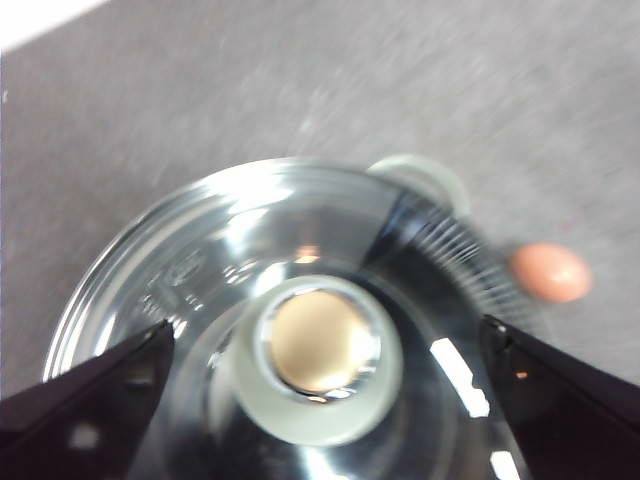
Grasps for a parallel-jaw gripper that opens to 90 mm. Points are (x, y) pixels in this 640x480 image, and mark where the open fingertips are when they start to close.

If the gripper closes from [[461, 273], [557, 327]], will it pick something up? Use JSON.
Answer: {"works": false, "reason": "misses"}

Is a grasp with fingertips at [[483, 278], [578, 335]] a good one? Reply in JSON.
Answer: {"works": false, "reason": "misses"}

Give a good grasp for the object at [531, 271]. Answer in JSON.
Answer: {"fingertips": [[494, 249], [587, 307]]}

